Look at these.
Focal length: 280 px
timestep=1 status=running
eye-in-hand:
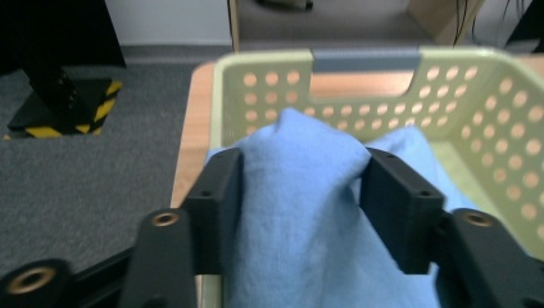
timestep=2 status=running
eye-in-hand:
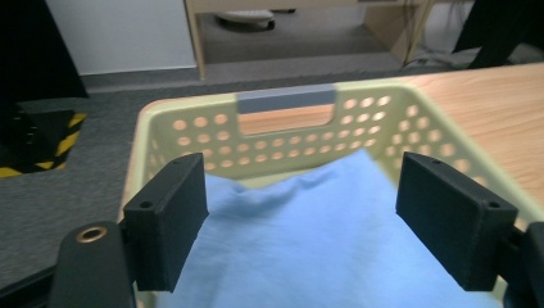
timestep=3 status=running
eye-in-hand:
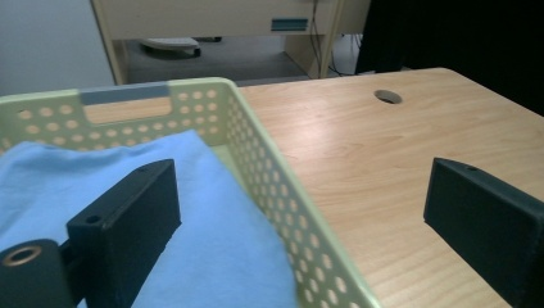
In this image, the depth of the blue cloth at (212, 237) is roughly 208 mm.
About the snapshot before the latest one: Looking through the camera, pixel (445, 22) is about 1669 mm away.
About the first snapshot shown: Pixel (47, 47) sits 1028 mm from the camera.
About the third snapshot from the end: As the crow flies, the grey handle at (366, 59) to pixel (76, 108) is 1285 mm.
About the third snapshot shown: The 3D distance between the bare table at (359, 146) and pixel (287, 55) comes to 1942 mm.
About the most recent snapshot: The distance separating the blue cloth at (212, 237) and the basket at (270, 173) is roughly 66 mm.
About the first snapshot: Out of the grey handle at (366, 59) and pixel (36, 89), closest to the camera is the grey handle at (366, 59).
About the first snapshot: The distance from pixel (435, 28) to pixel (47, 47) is 1916 mm.
